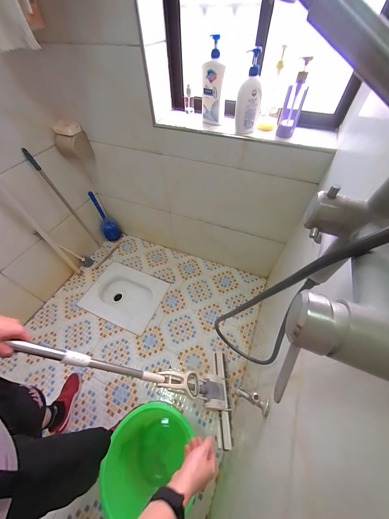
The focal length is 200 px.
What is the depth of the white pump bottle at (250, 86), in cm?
74.6
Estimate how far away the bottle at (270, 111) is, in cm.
77.2
